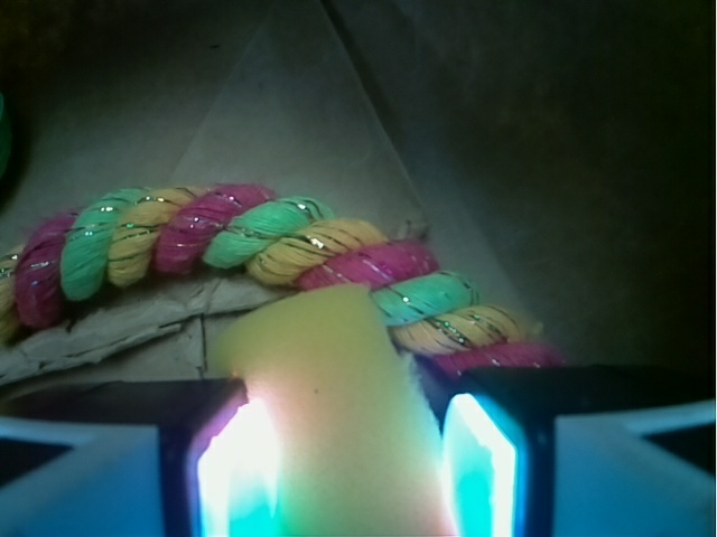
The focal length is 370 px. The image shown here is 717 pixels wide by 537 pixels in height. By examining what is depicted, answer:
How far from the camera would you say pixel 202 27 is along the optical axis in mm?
88

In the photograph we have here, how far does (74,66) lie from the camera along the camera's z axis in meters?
0.086

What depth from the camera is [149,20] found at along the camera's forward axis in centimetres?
8.9

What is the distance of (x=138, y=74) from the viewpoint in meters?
0.086

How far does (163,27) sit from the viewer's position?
0.088 meters

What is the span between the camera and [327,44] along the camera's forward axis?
86 millimetres

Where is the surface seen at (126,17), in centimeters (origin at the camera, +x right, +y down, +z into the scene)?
(-5.6, -6.7, 8.9)

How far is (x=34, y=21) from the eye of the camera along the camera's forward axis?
0.088 metres

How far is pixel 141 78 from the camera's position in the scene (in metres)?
0.086

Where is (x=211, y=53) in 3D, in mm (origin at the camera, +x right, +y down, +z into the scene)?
(-32, -54, 87)

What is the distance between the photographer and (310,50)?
86mm

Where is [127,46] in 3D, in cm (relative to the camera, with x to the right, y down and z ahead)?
(-5.4, -5.7, 8.7)
